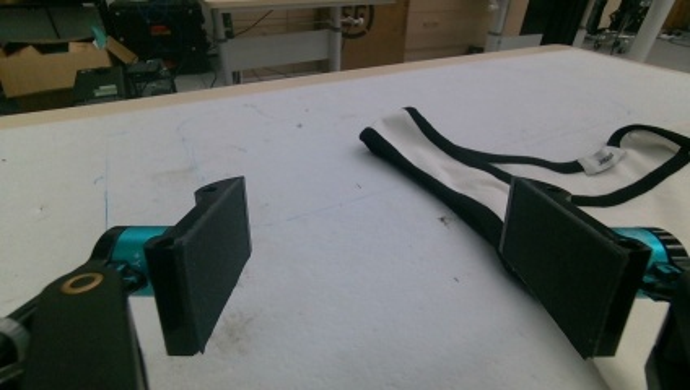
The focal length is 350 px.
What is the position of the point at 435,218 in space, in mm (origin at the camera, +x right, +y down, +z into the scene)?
(52, 14, 206)

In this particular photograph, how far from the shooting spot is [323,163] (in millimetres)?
253

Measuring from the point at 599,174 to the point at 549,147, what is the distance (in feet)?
0.147

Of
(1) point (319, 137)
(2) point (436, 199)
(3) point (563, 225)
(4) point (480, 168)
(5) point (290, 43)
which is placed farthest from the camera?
(5) point (290, 43)

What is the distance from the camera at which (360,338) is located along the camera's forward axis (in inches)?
5.60

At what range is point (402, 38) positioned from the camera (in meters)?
2.260

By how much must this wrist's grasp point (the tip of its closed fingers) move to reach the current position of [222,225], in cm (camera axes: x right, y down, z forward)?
(-4.0, 0.5, -2.4)

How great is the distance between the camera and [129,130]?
0.942 feet

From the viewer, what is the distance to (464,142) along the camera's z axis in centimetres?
28.5

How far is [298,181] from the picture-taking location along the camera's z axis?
234 millimetres

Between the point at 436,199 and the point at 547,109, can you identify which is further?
the point at 547,109

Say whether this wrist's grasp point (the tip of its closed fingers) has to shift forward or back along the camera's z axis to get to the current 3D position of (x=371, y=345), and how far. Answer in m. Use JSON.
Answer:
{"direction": "forward", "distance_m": 0.029}

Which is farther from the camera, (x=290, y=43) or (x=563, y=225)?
(x=290, y=43)

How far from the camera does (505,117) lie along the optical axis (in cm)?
32.9

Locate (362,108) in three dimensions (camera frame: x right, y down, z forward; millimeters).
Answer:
(16, -84, 339)

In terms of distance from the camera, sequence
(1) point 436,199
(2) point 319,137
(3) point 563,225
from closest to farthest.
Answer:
(3) point 563,225, (1) point 436,199, (2) point 319,137

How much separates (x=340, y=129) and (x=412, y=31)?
2.402 m

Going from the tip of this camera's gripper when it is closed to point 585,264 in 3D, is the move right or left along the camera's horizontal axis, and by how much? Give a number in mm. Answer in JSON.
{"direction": "right", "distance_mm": 41}

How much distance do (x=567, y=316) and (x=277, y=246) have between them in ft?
0.441

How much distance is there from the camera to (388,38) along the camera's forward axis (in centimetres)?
219.4

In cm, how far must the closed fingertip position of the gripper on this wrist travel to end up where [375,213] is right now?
9.7

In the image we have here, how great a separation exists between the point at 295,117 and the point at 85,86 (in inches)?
50.15

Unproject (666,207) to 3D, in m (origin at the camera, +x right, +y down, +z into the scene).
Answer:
(0.202, 0.008, 0.220)

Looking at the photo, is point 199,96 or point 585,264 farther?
point 199,96

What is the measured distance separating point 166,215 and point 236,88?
214 millimetres

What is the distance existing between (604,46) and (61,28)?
11.115 ft

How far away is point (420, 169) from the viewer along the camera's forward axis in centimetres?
23.9
